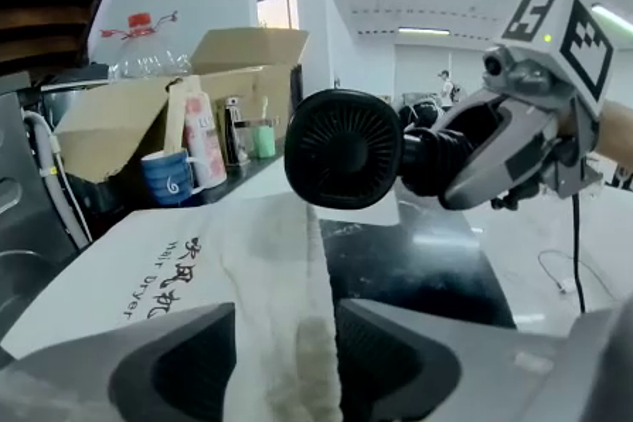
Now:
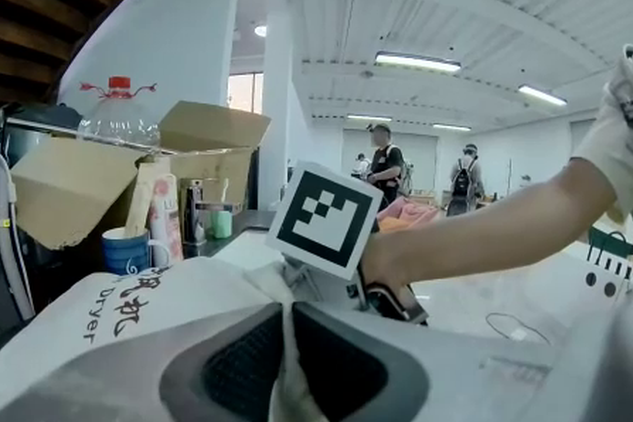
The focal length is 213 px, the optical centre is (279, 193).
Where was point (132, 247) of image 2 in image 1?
[170, 164]
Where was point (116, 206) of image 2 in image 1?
[152, 132]
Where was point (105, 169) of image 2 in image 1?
[136, 100]
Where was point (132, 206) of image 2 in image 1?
[167, 129]
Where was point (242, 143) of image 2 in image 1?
[280, 61]
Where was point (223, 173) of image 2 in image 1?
[261, 91]
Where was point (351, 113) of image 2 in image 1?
[403, 27]
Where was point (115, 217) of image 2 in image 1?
[153, 144]
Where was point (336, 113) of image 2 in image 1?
[385, 28]
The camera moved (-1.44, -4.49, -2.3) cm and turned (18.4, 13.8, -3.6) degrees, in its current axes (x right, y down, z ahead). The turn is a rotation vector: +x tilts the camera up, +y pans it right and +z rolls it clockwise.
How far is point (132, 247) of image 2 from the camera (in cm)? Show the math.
Match in image 1: (170, 164)
Lens distortion: too large to triangulate
Depth by eye ≈ 27.4 cm
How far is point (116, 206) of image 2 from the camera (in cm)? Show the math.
Match in image 1: (152, 132)
Lens distortion: too large to triangulate
Depth by eye ≈ 33.7 cm
